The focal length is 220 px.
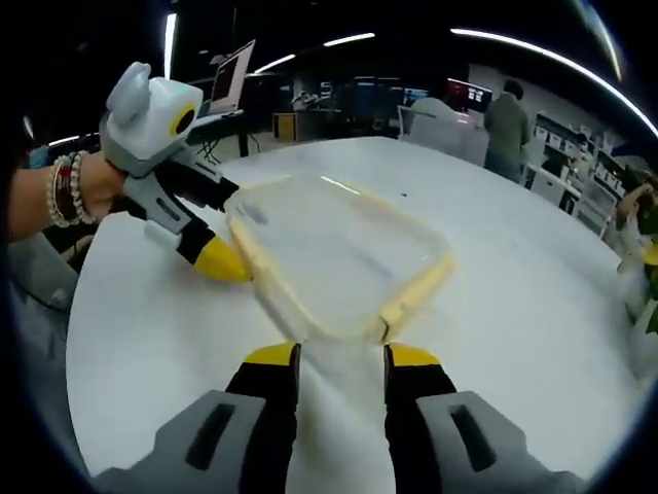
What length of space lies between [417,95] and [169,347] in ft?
16.49

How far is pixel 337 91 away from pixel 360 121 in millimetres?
1059

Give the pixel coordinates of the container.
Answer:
[334,257]

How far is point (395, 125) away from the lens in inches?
159.88

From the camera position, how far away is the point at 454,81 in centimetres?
224.9

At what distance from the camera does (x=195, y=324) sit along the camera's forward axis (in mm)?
154

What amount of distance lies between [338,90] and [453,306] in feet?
18.66

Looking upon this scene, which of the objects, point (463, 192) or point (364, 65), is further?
point (364, 65)

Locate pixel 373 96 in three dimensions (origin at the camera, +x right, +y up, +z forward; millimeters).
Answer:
(844, 3479, 3954)

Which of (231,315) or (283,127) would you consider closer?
(231,315)

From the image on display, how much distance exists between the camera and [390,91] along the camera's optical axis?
12.138 feet

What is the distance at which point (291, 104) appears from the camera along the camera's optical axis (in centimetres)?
476.0

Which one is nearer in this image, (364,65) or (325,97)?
(364,65)

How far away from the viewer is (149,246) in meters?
0.24

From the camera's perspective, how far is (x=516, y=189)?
0.53 m

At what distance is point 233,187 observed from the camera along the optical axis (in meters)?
0.21

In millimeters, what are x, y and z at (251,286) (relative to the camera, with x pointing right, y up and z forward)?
(-81, -34, 195)

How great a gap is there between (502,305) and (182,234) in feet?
0.98
